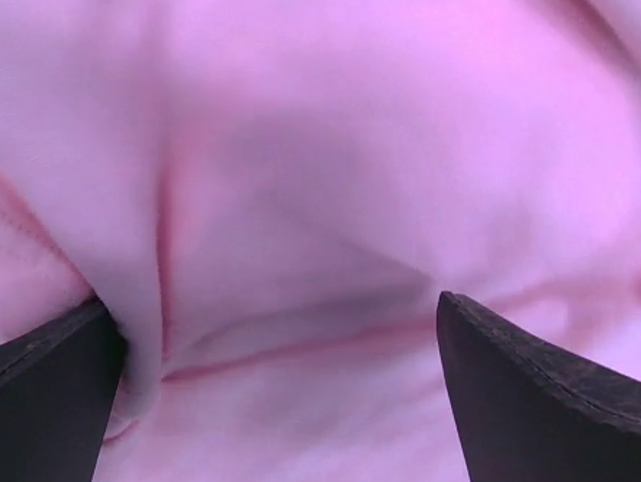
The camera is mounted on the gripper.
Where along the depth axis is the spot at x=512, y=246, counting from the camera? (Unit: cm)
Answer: 16.0
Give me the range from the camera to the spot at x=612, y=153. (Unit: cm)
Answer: 16.0
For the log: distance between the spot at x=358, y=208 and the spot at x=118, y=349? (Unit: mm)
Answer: 71
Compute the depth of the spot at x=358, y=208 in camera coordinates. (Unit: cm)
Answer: 14.9
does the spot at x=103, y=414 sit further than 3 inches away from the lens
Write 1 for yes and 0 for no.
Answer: 1
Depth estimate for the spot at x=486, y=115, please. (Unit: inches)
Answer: 5.9
